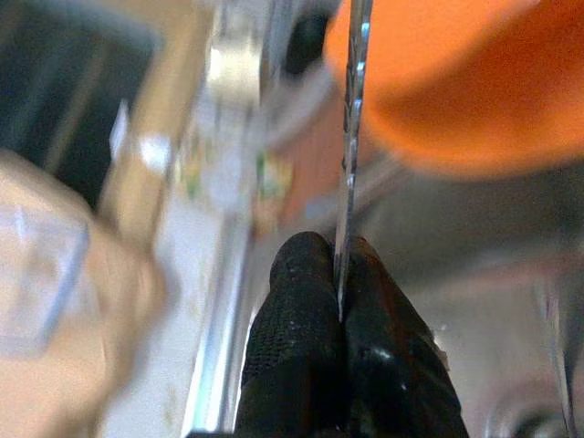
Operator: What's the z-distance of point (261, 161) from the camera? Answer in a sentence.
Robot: Looking through the camera, point (261, 161) is about 15.9 inches away.
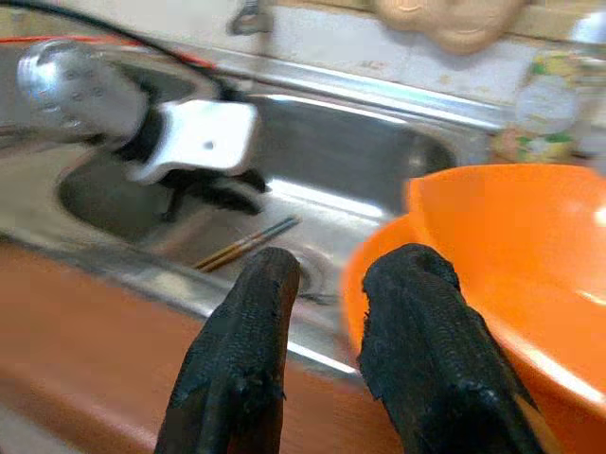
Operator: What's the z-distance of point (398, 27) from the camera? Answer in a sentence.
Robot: Looking through the camera, point (398, 27) is about 20.8 inches away.
